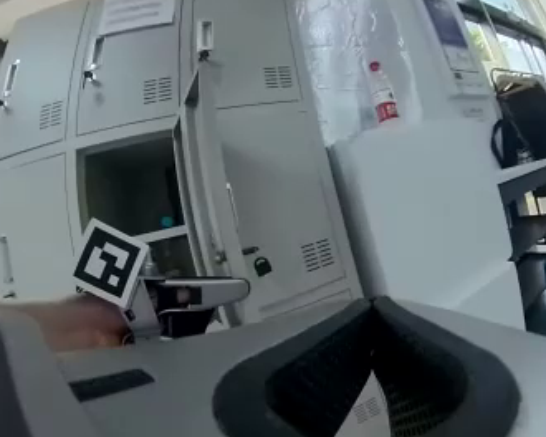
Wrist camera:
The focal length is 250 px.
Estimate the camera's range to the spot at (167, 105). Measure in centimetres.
56.1 centimetres

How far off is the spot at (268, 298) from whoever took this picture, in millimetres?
559 millimetres

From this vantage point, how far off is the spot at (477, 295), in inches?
20.7 inches

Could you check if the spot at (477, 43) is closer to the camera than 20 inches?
no

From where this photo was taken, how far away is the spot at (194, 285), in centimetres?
28.9 centimetres

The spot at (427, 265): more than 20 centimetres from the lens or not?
yes

